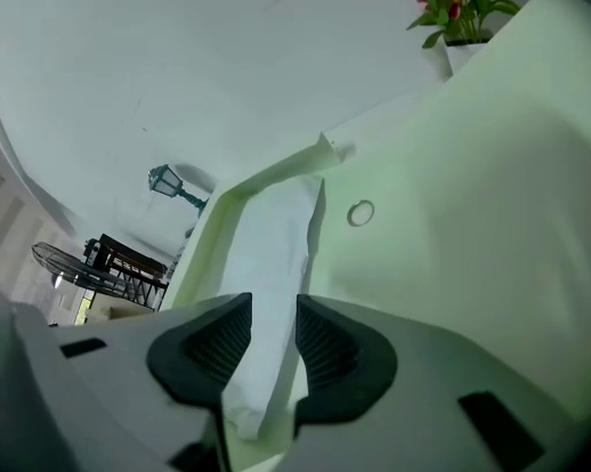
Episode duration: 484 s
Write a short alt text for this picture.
A gripper with black ridged fingers reaches toward a white strip lying on a pale green surface.
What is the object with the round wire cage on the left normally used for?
Blowing air to cool a room
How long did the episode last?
484 seconds
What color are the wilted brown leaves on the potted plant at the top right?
They're green, not brown
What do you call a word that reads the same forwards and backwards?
A palindrome
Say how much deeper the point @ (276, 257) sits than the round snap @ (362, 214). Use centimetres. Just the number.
3.3
